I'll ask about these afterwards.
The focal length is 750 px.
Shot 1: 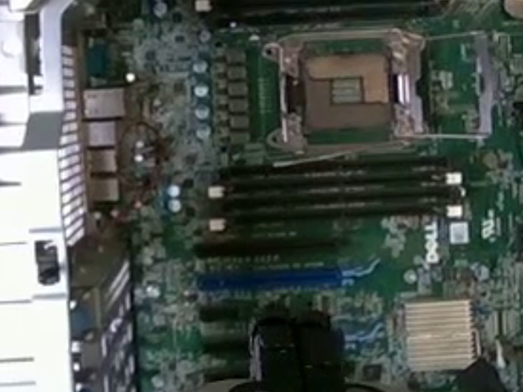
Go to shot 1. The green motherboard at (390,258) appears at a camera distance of 485 millimeters.
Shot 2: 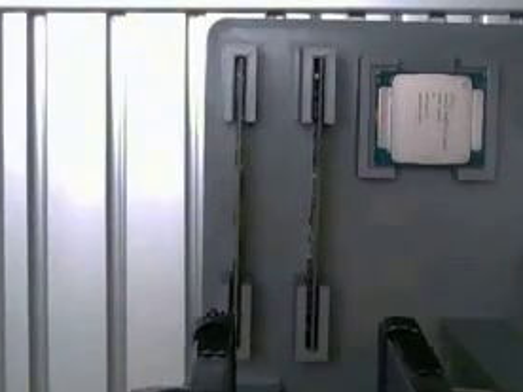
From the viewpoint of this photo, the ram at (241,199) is 360 millimeters away.
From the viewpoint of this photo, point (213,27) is 354 millimeters away.
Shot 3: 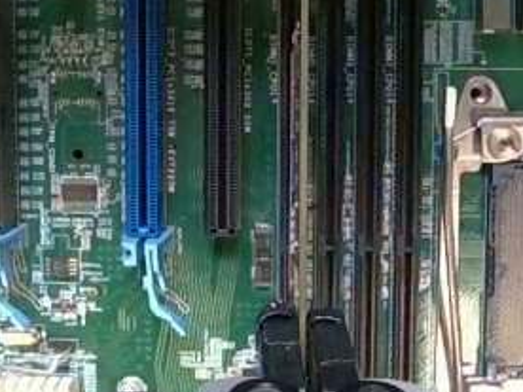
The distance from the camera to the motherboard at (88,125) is 198 millimeters.
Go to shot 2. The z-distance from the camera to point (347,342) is 372 millimeters.
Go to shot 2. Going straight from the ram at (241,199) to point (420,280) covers 95 millimeters.
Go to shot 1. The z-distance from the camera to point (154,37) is 461 millimeters.
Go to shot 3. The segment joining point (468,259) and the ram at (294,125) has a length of 58 millimeters.
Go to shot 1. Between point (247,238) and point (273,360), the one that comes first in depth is point (273,360).
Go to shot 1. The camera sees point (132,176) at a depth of 470 millimeters.
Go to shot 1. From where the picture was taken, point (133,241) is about 478 millimeters away.
